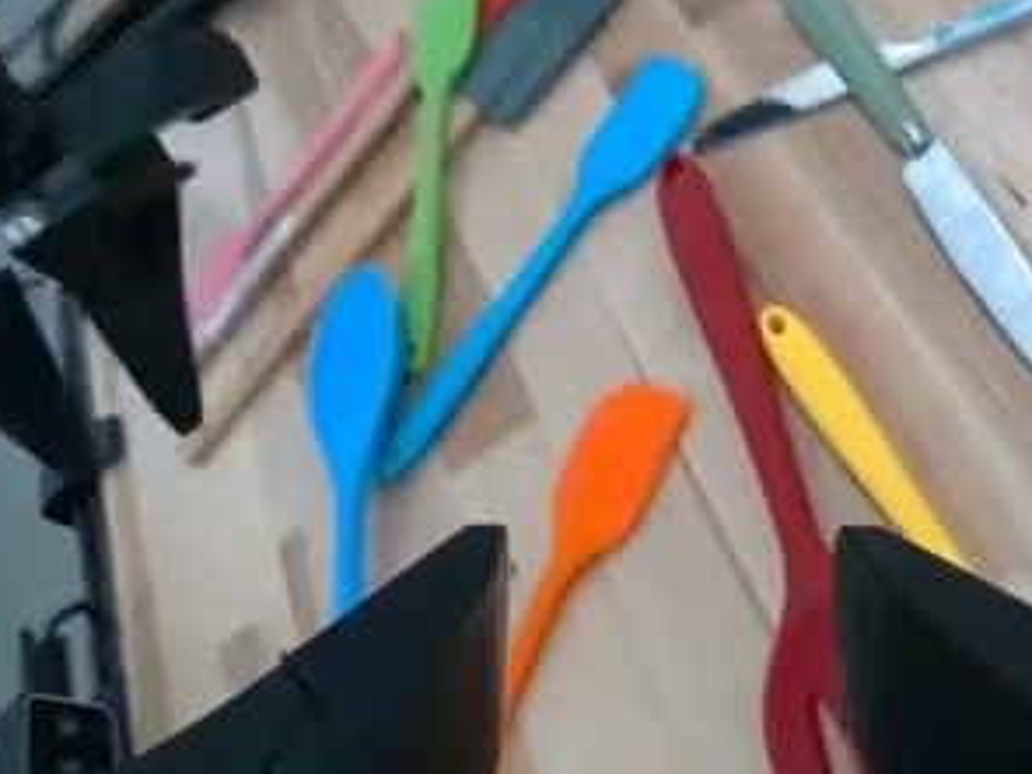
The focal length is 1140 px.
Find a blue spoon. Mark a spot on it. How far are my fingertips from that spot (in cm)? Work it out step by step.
Where the fingertips would meet: pixel (677, 568), depth ≈ 10.9 cm
Blue spoon: pixel (655, 106), depth ≈ 46.0 cm
Ahead = object depth − fingertip depth = 46.0 − 10.9 = 35.1 cm
Right of the fingertips ≈ 2.5 cm
Down from the fingertips ≈ -12.8 cm
Distance = √(ahead² + right² + down²) = √(35.1² + 2.5² + (-12.8)²) = 37.4 cm
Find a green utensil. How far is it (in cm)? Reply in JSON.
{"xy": [446, 22], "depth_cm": 54.7}
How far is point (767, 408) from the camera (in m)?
0.369
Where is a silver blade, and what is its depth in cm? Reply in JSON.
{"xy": [981, 250], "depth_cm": 36.2}
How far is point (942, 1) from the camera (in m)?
0.411
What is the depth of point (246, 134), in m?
0.629
